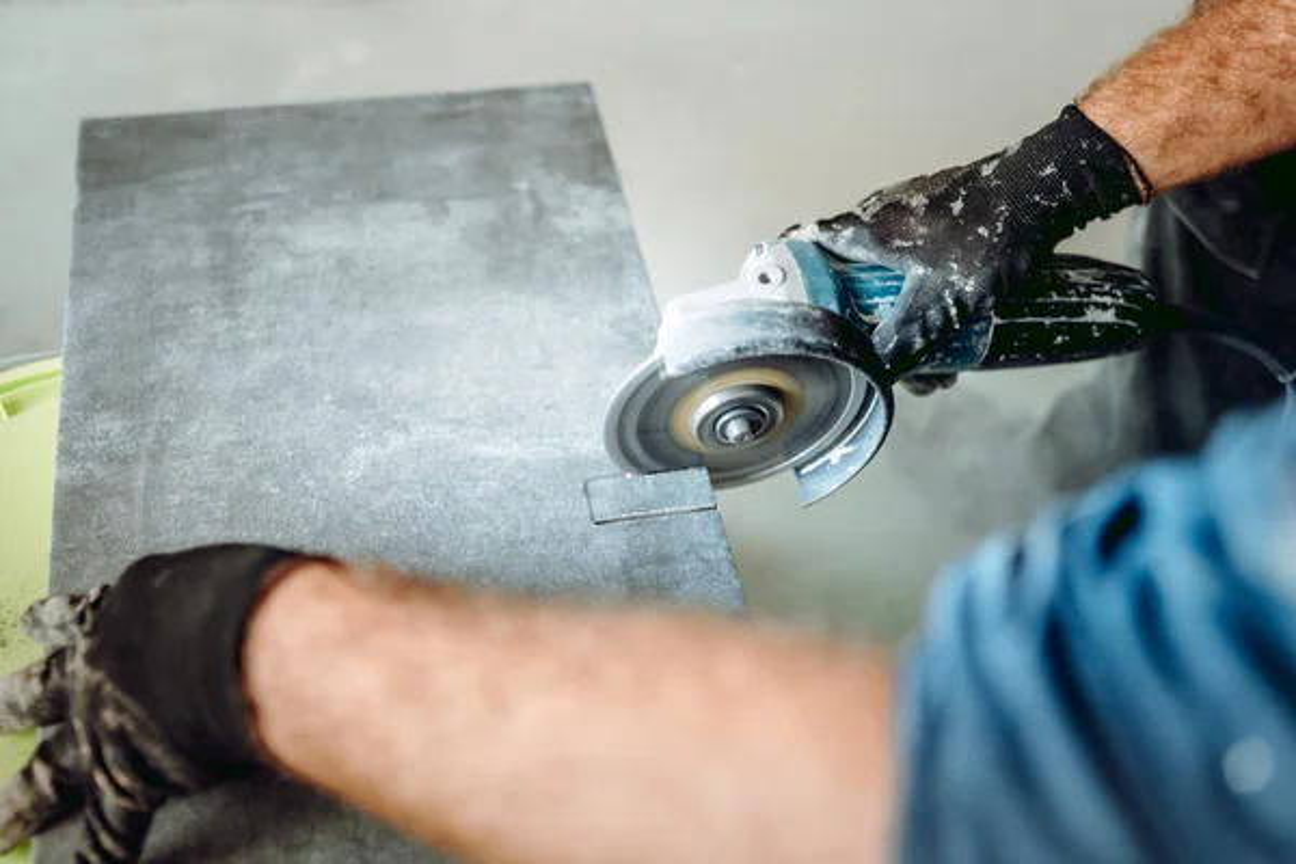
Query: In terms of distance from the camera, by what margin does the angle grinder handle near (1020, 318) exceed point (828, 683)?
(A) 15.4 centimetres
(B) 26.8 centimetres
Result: (B) 26.8 centimetres
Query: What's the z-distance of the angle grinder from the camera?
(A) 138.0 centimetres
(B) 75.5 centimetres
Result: (B) 75.5 centimetres
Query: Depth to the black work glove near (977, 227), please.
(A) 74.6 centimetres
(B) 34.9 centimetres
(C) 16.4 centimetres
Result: (A) 74.6 centimetres
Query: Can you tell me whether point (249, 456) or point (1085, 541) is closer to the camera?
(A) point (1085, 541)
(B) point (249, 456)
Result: (A) point (1085, 541)
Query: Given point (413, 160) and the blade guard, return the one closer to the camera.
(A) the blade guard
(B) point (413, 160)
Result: (A) the blade guard
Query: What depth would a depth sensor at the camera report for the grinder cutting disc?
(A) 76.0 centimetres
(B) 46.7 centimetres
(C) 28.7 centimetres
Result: (A) 76.0 centimetres
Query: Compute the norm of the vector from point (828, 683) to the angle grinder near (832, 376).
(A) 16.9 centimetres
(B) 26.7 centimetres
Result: (B) 26.7 centimetres
